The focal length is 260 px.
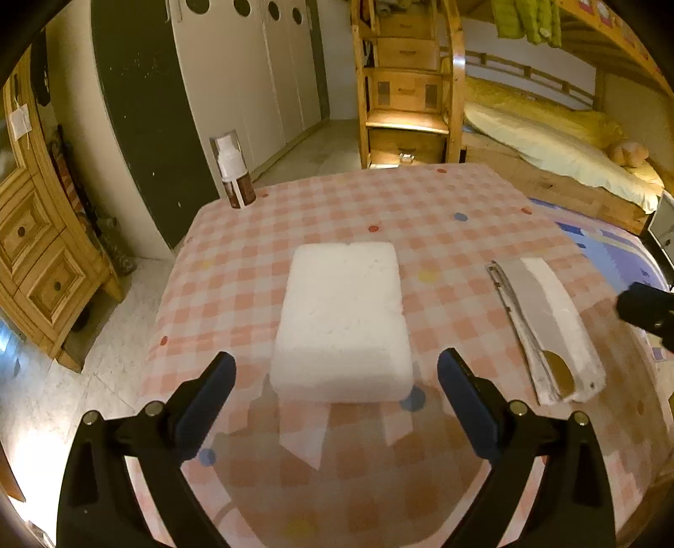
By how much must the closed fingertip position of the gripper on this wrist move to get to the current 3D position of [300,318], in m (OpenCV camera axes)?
(-0.018, -0.018, 0.000)

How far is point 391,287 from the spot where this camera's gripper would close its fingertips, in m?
0.05

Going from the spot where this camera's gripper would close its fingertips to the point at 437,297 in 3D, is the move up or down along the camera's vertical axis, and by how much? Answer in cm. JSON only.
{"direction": "up", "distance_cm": 2.6}

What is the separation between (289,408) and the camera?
129 millimetres

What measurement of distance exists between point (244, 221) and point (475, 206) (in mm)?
254

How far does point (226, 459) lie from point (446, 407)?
4.84 inches

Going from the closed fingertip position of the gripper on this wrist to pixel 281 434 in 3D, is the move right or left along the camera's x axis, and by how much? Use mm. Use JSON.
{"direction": "left", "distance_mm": 29}

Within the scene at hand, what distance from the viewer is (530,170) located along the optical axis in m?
0.90

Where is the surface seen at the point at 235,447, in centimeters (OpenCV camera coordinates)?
(-5.5, 8.9, 11.4)

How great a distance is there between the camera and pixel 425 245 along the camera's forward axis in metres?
0.21

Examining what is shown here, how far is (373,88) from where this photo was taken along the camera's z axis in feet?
3.79

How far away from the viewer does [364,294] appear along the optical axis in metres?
0.14

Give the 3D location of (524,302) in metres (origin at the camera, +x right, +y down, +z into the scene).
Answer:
(0.140, 0.013, 0.156)

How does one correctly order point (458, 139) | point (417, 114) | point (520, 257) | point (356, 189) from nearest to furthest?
point (520, 257) < point (356, 189) < point (458, 139) < point (417, 114)

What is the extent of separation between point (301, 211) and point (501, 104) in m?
2.05

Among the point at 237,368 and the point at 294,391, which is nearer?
the point at 294,391

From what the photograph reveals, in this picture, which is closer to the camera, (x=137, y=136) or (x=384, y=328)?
(x=384, y=328)

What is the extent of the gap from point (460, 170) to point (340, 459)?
0.37m

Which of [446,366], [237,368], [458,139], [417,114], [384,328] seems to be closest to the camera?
[446,366]

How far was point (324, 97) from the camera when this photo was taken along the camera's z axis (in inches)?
77.84

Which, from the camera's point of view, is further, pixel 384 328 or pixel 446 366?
pixel 384 328

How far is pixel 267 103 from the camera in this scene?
4.077 ft

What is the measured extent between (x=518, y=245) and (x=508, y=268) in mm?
40

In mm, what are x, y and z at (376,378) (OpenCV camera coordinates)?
(18, 42, 109)

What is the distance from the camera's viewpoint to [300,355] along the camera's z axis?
11.7 cm

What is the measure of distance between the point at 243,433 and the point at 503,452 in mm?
126

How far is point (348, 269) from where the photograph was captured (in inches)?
5.97
